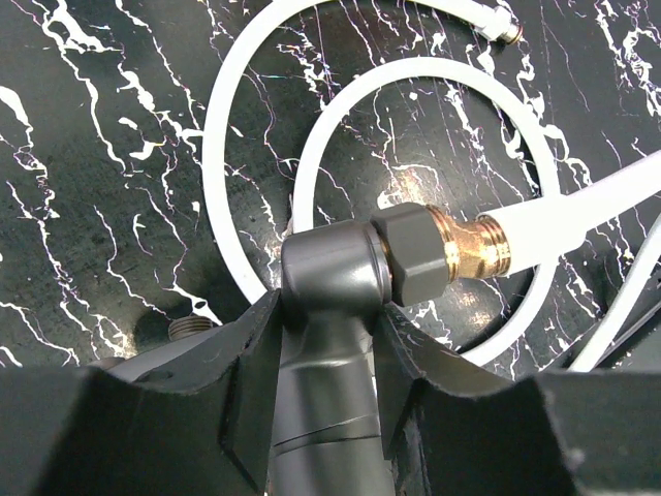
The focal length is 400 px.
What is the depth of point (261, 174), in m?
0.283
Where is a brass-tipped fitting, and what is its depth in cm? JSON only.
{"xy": [476, 245], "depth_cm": 11.9}
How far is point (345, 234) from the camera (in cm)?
11.2
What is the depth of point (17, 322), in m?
0.237
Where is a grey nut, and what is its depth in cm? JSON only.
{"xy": [409, 233], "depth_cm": 11.0}
